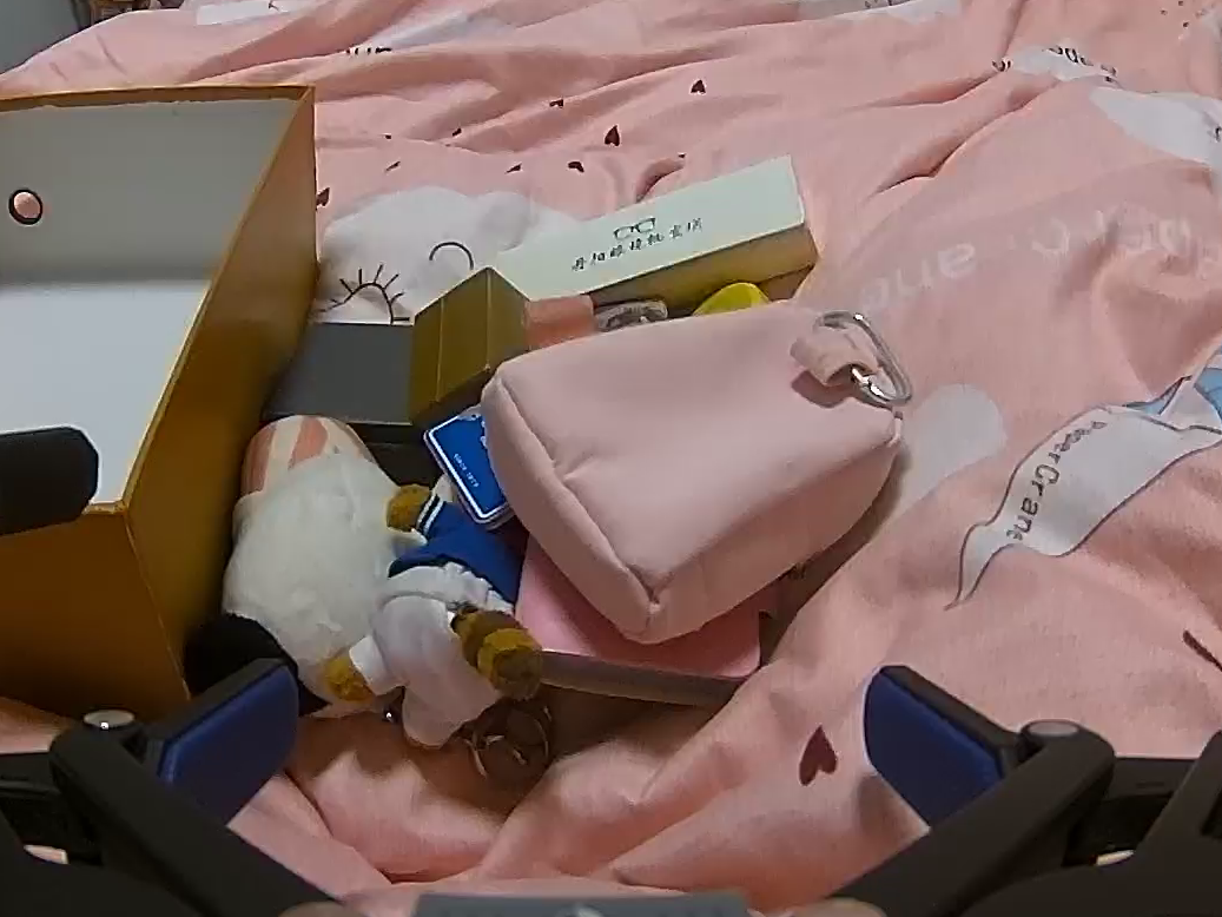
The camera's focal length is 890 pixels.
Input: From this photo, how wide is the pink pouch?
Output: 119 mm
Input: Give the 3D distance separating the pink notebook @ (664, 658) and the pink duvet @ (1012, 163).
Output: 269 mm
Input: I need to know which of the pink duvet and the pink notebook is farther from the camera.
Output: the pink duvet
